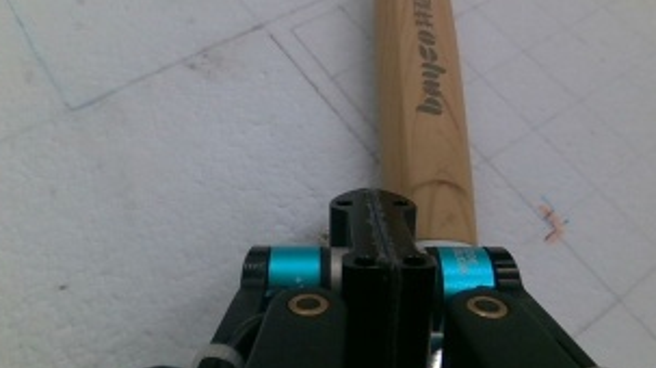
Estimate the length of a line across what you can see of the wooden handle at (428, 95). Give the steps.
Actual span: about 2.1 cm
Opposite edges: (379, 101), (461, 92)
Span in the image = sqrt((461 - 379)^2 + (101 - 92)^2) = 82 px
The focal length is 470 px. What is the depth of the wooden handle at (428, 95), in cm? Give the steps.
Distance from the camera = focal length * actual span / span in the image = 470 * 2.1 / 82 = 12.0 cm
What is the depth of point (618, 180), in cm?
13.2
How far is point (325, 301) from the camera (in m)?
0.07
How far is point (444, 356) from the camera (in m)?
0.07
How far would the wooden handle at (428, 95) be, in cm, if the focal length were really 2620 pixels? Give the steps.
Distance from the camera = focal length * actual span / span in the image = 2620 * 2.1 / 82 = 67.1 cm
